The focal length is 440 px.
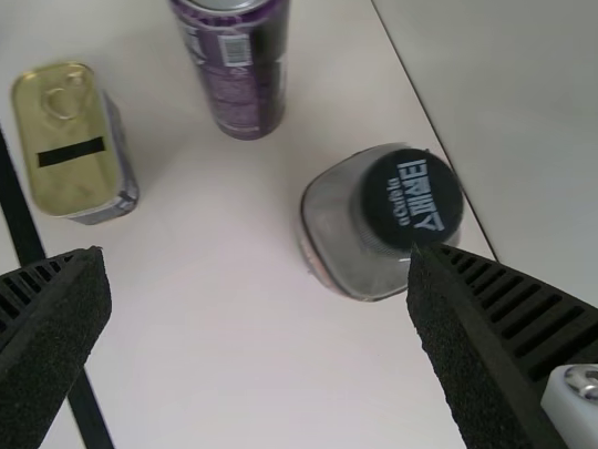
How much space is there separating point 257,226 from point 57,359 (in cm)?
23.7

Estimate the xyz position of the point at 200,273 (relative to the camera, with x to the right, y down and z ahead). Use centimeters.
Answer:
(-7.1, 3.5, 31.4)

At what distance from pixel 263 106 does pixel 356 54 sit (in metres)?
0.117

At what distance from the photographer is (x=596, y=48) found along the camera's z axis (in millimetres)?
195

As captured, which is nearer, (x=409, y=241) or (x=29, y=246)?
(x=409, y=241)

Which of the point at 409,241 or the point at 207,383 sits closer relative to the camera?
the point at 409,241

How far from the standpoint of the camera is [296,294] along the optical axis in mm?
315

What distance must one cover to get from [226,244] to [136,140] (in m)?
0.105

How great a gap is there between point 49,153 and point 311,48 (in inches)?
8.14

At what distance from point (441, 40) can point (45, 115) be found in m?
0.265

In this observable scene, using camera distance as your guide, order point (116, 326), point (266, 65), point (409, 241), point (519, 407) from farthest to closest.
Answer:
1. point (116, 326)
2. point (266, 65)
3. point (409, 241)
4. point (519, 407)

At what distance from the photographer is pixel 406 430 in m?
0.305

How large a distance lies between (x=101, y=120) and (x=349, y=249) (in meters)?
0.194

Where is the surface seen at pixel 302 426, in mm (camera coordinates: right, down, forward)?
(3, 141, 301)

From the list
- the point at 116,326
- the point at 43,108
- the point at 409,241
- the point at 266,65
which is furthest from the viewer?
the point at 116,326

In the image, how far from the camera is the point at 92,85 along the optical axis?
0.280m

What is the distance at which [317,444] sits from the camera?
300mm

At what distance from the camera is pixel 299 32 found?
34.7 cm

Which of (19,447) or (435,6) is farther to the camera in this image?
(435,6)

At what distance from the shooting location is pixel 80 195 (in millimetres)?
269

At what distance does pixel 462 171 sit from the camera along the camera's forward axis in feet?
1.088

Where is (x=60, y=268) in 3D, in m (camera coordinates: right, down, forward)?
(-0.056, 0.010, 0.100)

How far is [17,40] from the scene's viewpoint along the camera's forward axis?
1.088 ft
